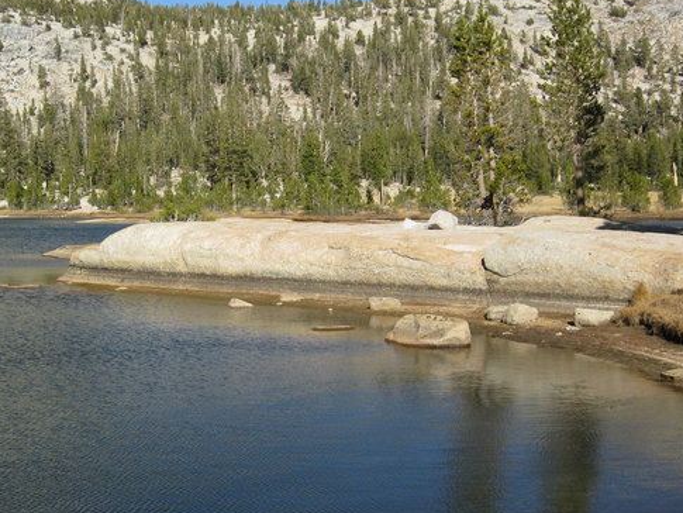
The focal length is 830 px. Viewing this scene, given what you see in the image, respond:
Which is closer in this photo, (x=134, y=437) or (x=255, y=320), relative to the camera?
(x=134, y=437)

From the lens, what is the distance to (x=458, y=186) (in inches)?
2398

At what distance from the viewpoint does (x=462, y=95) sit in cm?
5340

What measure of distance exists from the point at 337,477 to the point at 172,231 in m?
30.2

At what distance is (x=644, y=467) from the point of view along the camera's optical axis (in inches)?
653

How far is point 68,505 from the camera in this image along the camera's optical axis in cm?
1441

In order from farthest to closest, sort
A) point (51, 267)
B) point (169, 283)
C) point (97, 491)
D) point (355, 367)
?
point (51, 267)
point (169, 283)
point (355, 367)
point (97, 491)

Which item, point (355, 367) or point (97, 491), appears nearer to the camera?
point (97, 491)

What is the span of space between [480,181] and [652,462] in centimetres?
3871

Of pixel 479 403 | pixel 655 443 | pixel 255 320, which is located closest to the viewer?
pixel 655 443

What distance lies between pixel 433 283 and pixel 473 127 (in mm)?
19565

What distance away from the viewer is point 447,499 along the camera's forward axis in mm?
14903

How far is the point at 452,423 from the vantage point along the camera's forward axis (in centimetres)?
1973

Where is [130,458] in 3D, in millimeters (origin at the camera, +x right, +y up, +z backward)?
(-4334, -4137, -16985)

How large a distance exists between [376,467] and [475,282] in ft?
65.5

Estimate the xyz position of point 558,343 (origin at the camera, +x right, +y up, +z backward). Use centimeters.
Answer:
(729, -290, -2891)

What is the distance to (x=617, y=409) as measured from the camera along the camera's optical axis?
20785mm

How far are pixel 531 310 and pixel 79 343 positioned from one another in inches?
664

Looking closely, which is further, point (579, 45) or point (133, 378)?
point (579, 45)

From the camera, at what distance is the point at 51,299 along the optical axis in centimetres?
4051

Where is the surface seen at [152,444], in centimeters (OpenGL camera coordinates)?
(-408, -405, -1789)

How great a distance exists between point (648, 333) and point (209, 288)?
21.6m

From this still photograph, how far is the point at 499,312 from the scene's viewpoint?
108 ft
